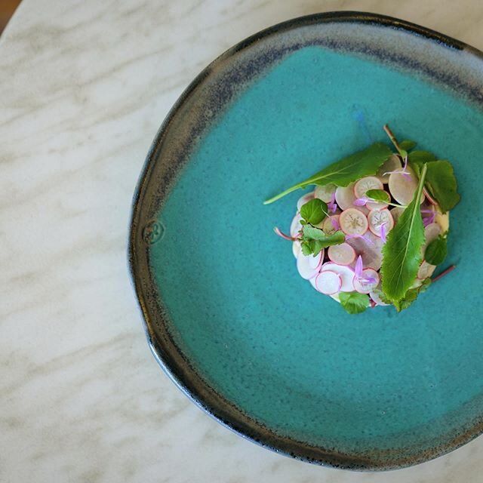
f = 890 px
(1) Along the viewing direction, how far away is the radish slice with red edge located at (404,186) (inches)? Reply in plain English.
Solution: I'd estimate 21.3 in.
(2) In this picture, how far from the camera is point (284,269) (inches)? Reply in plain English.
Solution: 22.2 in, roughly.
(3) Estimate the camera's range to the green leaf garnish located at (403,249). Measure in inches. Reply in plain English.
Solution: I'd say 20.3 in.
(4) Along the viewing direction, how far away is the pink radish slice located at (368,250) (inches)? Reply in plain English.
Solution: 21.3 in from the camera.
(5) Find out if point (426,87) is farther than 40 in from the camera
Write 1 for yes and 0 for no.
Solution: 0
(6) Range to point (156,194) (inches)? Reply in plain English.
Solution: Approximately 21.5 in.
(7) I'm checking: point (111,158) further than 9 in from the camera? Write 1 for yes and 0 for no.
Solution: 1
